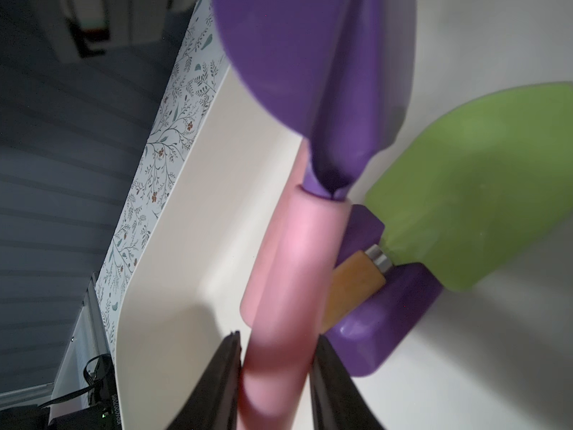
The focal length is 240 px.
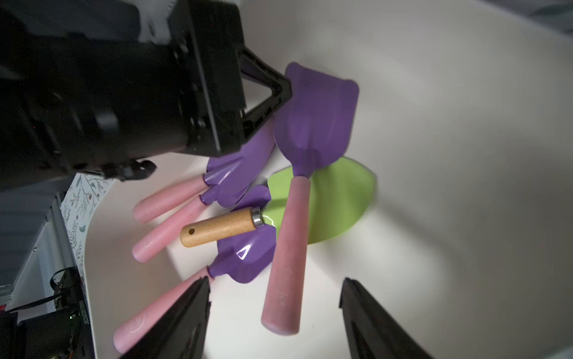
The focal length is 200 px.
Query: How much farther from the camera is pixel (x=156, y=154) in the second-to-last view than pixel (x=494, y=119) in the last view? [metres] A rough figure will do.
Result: 0.27
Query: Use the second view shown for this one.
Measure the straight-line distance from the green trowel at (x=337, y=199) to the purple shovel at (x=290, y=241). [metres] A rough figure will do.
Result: 0.06
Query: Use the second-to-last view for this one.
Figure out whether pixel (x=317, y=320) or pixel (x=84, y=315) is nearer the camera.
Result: pixel (x=317, y=320)
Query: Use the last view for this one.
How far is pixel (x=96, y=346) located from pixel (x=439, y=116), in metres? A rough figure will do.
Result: 0.34
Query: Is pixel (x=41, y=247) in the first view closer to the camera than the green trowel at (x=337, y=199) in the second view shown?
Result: no
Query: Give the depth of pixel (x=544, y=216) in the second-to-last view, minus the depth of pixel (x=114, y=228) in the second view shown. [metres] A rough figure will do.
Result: -0.12
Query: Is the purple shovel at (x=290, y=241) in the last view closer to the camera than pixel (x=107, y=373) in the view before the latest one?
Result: yes
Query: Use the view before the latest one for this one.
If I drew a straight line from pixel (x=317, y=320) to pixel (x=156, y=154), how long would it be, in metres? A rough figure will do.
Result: 0.43
